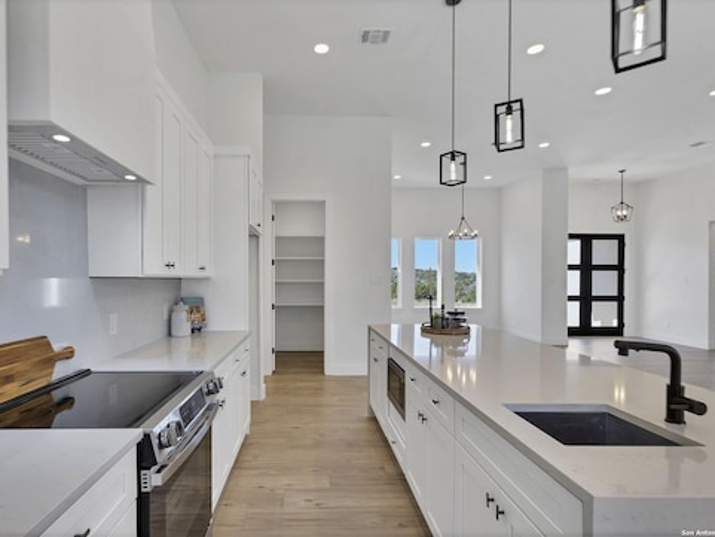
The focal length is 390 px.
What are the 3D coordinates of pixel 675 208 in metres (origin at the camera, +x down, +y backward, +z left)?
(-1.19, -8.61, -6.29)

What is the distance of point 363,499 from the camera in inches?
95.7

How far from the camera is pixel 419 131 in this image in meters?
6.00

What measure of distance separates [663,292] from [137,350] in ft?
33.0

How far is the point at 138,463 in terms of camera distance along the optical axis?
1.12 meters

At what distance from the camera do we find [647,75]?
447cm

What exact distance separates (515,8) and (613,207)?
6.70 m

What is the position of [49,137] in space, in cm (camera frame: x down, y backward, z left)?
(-42, -115, 100)

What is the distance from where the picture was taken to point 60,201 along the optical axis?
162 centimetres

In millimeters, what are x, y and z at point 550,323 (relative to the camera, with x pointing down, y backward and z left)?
(1076, -8087, -3696)

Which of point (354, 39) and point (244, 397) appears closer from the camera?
point (244, 397)

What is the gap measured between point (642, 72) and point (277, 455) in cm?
517

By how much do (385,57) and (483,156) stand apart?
3.88 m

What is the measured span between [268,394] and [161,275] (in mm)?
2676

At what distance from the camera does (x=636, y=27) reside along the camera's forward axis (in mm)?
1748

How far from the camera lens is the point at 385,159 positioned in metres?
5.56

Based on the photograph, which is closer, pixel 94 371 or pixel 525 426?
pixel 525 426

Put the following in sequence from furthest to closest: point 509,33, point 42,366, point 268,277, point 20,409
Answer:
point 268,277, point 509,33, point 42,366, point 20,409

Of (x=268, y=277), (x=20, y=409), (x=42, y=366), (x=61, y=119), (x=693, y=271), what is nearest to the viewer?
(x=61, y=119)

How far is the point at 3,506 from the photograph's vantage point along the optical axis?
71cm

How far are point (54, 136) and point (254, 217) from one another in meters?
2.56

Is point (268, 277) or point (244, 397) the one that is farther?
point (268, 277)

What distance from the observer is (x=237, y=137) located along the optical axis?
412cm
